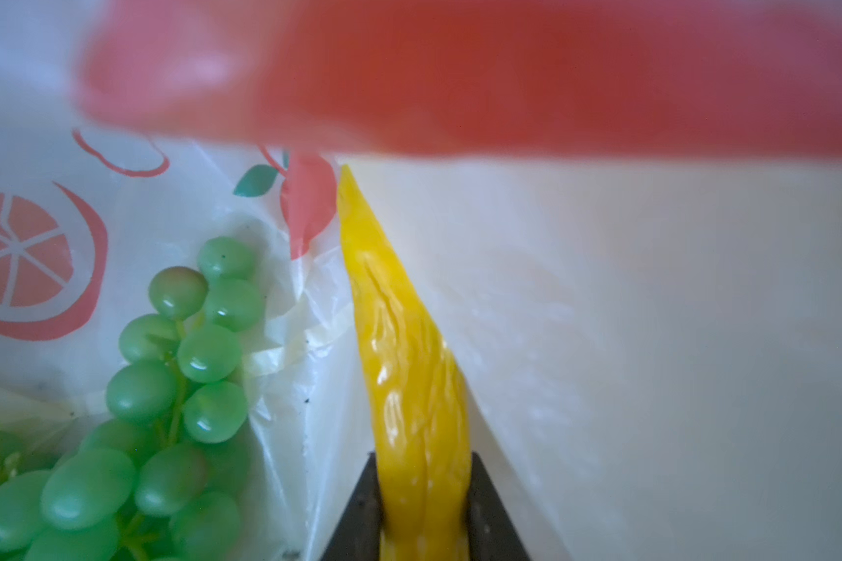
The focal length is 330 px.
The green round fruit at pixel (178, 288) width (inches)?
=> About 0.8 in.
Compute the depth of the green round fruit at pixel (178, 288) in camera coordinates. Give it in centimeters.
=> Its depth is about 12.8 cm.
